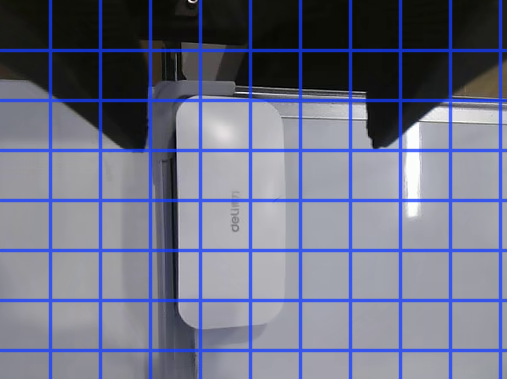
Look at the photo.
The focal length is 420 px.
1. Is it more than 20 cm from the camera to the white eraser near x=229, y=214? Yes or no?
yes
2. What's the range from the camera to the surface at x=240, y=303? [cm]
24.9 cm
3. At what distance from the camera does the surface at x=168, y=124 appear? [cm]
25.9 cm
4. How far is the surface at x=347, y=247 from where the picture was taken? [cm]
29.5 cm
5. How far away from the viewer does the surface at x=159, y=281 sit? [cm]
27.2 cm
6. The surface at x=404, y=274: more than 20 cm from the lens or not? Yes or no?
yes
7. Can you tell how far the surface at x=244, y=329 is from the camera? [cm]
27.7 cm
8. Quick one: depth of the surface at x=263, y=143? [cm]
24.7 cm
